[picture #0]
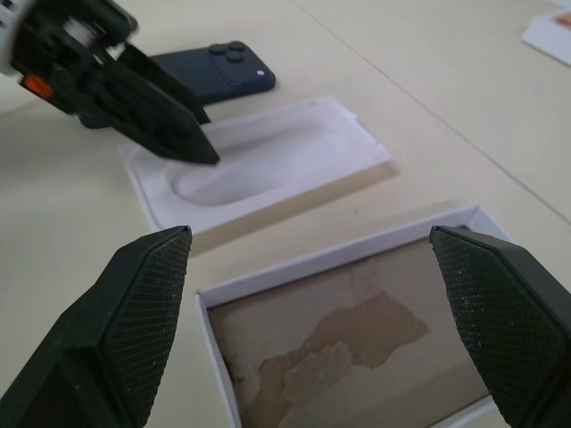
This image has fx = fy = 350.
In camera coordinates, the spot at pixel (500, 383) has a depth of 71 mm.
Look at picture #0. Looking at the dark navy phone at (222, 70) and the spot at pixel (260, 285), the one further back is the dark navy phone at (222, 70).
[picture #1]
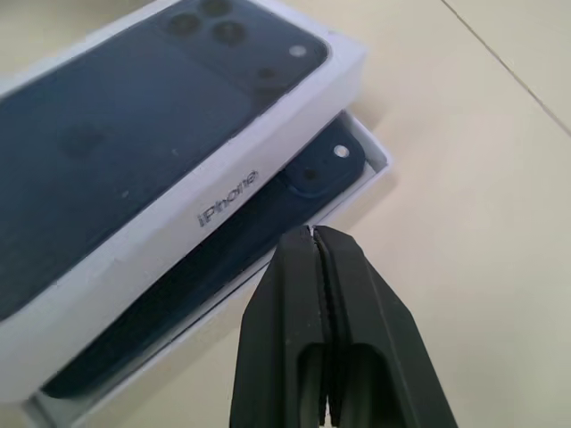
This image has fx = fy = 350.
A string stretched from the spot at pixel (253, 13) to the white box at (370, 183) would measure 97 mm.
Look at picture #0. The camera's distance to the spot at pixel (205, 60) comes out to 321 mm.
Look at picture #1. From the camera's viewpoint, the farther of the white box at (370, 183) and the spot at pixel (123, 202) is the white box at (370, 183).
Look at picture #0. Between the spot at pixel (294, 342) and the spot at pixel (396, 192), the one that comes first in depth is the spot at pixel (294, 342).
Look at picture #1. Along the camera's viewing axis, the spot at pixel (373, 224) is 168 mm out.
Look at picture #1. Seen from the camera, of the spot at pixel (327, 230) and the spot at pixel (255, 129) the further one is the spot at pixel (255, 129).
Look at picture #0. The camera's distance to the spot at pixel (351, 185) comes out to 237 mm.
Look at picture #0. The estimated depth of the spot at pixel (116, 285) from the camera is 65 mm.
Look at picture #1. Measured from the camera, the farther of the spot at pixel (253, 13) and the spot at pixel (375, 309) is the spot at pixel (253, 13).
